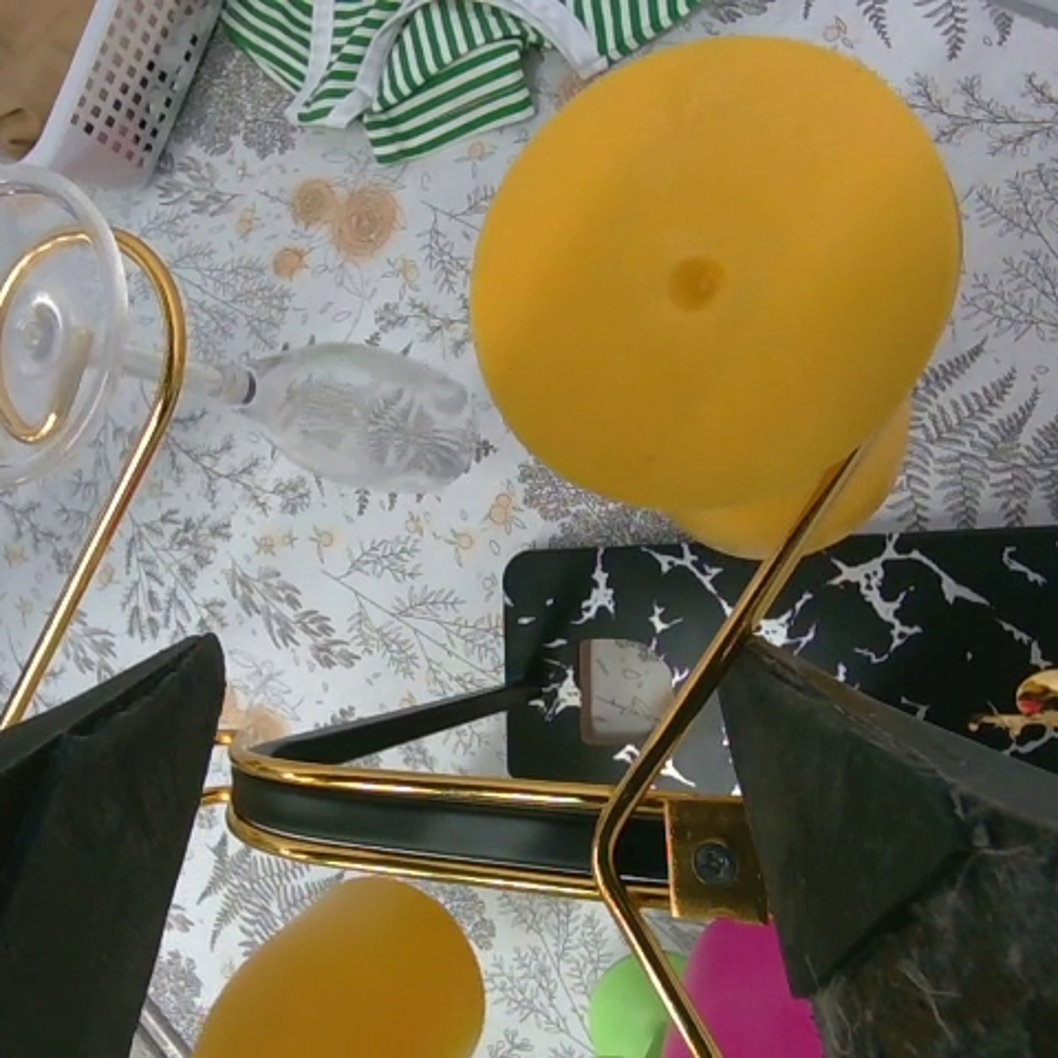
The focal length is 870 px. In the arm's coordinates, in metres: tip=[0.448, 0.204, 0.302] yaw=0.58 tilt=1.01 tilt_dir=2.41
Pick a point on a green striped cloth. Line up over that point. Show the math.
Green striped cloth: at (430, 71)
Where the gripper would land: (704, 626)
Gap right in the picture ≈ -0.132 m
Gap up in the picture ≈ 0.296 m
Picture right, in the arm's axes = (cos(yaw), sin(yaw)) = (cos(0.58), sin(0.58)) = (0.836, 0.548)
Picture up, in the arm's axes = (-sin(yaw), cos(yaw)) = (-0.548, 0.836)
Move = gap right · picture right + gap up · picture up = -0.132 · (0.836, 0.548) + 0.296 · (-0.548, 0.836) = (-0.273, 0.175) m
Goal = tip + move = (0.448, 0.204) + (-0.273, 0.175) = (0.175, 0.379) m
Length of the move = √((-0.273)² + 0.175²) = 0.324 m
Lined up before moving (within 0.02 m)? 0.324 ≥ 0.02, so no
